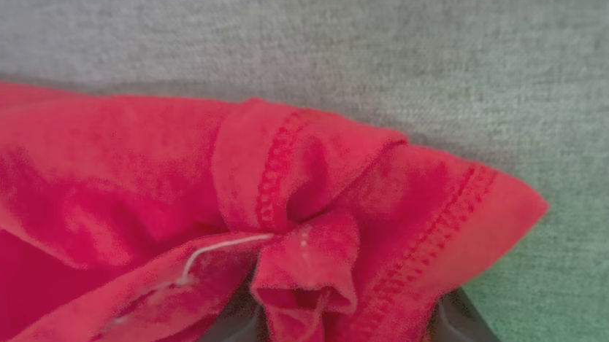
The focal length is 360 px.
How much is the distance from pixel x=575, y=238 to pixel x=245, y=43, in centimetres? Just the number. 8.3
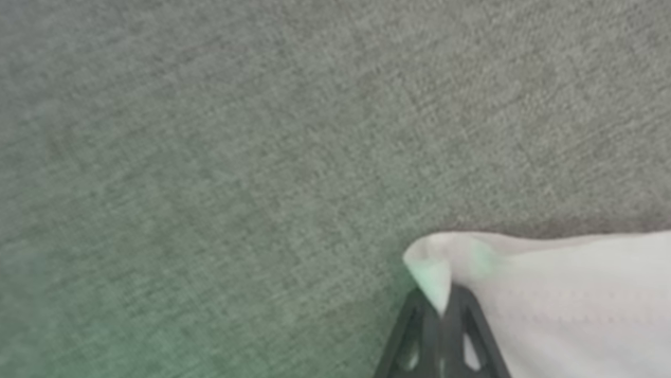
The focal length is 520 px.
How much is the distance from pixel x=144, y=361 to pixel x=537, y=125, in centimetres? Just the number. 8.8
